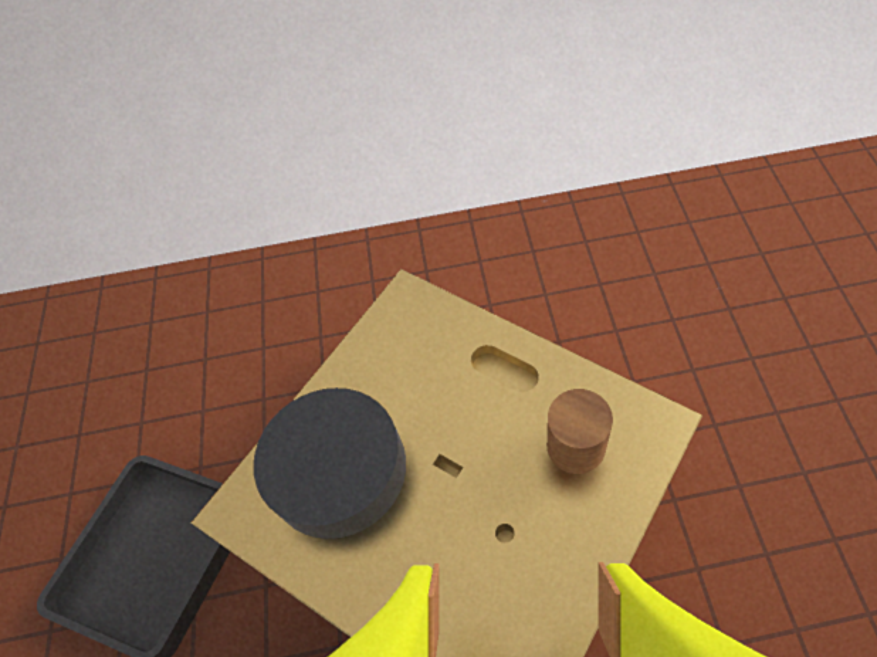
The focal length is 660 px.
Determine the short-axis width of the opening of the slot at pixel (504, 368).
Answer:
approx. 12 millimeters
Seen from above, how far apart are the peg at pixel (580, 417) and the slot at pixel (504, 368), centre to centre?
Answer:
approx. 40 millimeters
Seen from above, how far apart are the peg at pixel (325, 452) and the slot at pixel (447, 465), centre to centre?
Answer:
approx. 38 millimeters
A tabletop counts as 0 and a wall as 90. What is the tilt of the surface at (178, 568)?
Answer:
approx. 0°
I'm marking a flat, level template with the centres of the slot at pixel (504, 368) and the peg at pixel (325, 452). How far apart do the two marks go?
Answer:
approx. 70 millimeters
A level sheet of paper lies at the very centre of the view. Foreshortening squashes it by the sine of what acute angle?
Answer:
approx. 57°
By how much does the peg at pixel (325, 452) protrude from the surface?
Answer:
approx. 16 millimeters
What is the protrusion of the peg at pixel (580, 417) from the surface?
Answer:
approx. 23 millimeters
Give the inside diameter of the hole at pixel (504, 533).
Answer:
approx. 6 millimeters
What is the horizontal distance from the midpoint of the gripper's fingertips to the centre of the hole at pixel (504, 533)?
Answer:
approx. 31 millimeters
